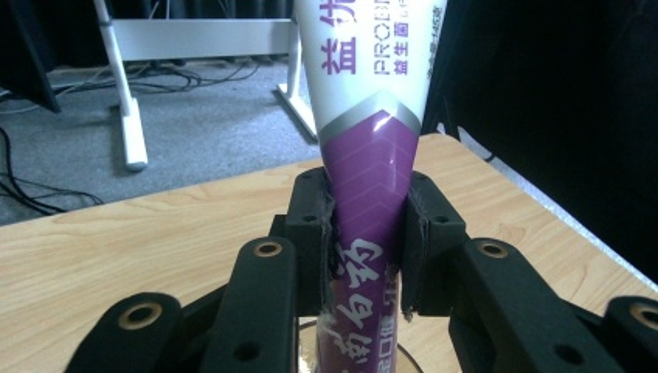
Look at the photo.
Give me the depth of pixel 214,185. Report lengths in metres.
0.350

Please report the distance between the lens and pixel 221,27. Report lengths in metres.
1.428

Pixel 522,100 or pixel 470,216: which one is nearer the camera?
pixel 470,216

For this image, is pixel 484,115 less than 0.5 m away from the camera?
No.

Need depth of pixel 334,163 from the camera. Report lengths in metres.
0.088

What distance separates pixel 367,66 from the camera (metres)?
0.080

